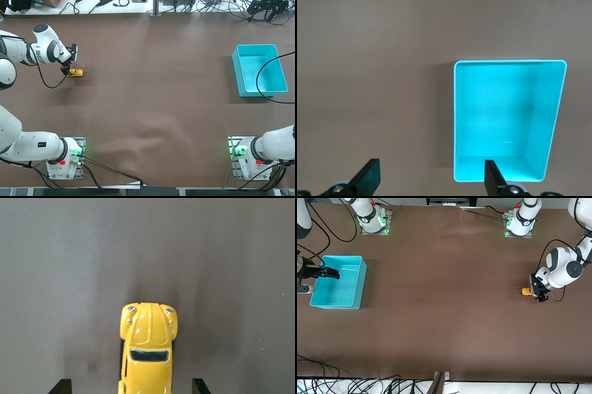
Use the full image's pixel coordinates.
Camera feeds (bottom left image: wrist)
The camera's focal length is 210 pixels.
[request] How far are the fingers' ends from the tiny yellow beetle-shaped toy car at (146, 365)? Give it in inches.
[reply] 0.9 in.
